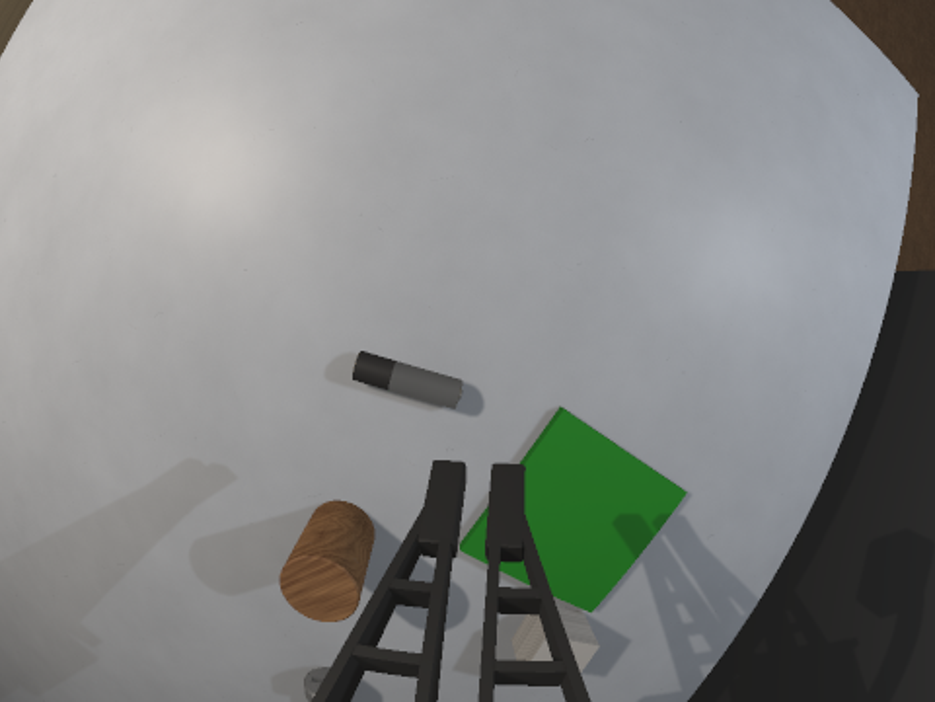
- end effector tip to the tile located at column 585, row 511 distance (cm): 12.5
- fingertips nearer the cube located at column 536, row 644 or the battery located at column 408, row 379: battery
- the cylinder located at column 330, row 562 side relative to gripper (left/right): left
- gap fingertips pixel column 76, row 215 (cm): 27.7
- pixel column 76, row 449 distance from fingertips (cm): 26.9
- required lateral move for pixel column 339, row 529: left
